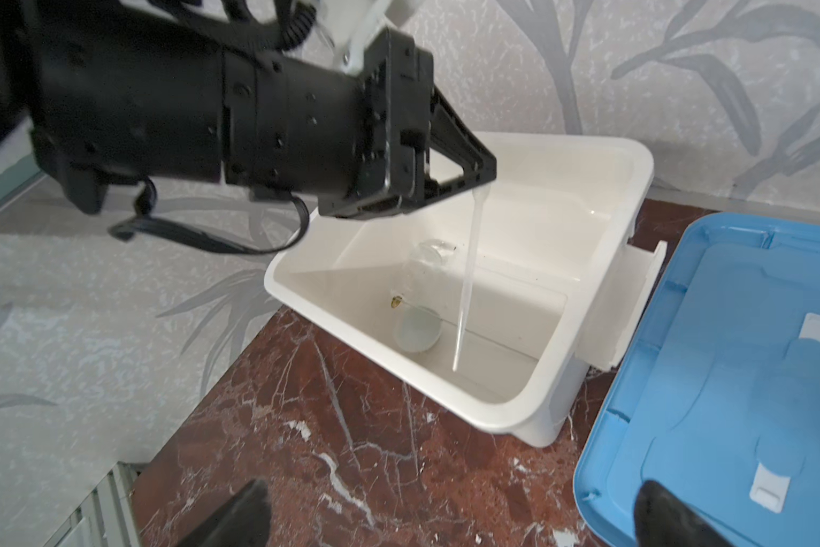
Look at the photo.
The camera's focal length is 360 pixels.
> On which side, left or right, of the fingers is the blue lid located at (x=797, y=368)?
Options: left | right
right
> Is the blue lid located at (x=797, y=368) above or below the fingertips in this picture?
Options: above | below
above
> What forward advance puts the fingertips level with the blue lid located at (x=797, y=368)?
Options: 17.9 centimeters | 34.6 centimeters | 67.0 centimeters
17.9 centimeters
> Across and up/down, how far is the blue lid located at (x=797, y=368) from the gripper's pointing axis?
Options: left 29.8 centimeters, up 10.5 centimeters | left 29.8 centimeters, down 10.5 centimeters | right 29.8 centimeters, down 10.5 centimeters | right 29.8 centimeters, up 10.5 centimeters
right 29.8 centimeters, down 10.5 centimeters
